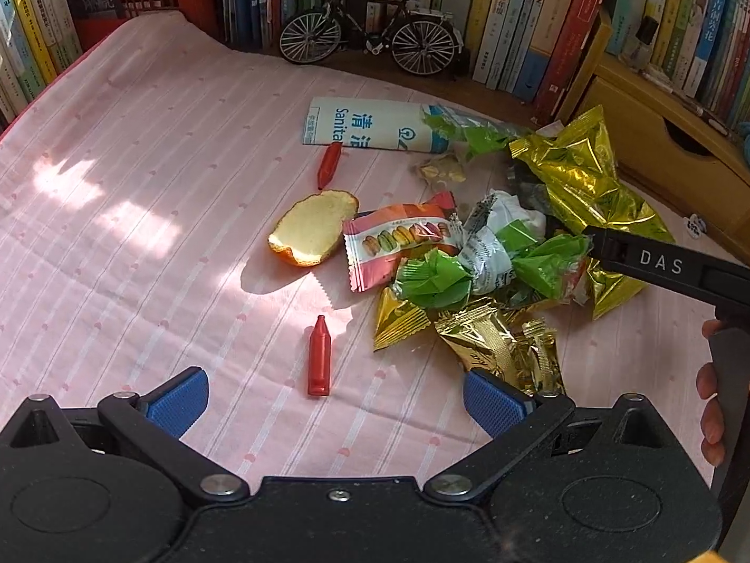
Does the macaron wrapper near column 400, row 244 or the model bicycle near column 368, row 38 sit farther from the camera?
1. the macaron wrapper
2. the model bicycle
2
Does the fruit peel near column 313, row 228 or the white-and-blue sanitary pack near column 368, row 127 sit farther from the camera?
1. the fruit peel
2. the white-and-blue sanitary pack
2
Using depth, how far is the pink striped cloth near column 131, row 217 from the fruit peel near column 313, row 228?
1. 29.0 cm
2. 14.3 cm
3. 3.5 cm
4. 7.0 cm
2
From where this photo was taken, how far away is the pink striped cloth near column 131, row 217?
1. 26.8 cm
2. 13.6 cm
1
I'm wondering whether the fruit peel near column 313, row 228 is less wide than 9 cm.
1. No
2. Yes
2
